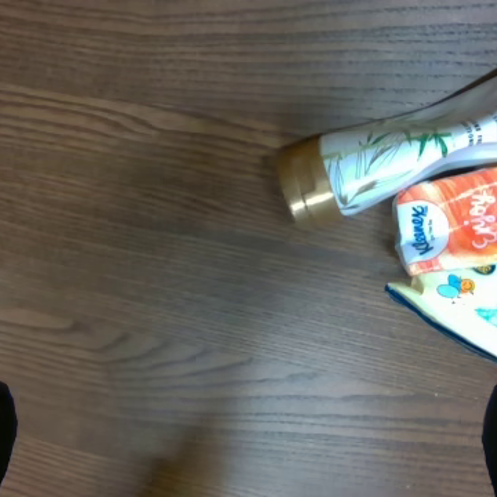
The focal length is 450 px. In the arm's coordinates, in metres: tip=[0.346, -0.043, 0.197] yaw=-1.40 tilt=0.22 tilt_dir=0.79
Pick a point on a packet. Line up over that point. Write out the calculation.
Packet: pixel (478, 218)
Spot straight below the gripper: (281, 216)
Error right in the image ≈ 0.105 m
Error up in the image ≈ 0.012 m
Image right, in the arm's axes = (cos(yaw), sin(yaw)) = (cos(-1.40), sin(-1.40)) = (0.170, -0.985)
Image up, in the arm's axes = (-sin(yaw), cos(yaw)) = (0.985, 0.170)
Move = error right × image right + error up × image up = 0.105 × (0.170, -0.985) + 0.012 × (0.985, 0.170) = (0.030, -0.101) m
Goal = tip + move = (0.346, -0.043) + (0.030, -0.101) = (0.376, -0.144) m
Length of the move = √(0.030² + (-0.101)²) = 0.105 m
Already lined up (within 0.02 m)? 0.105 ≥ 0.02, so no
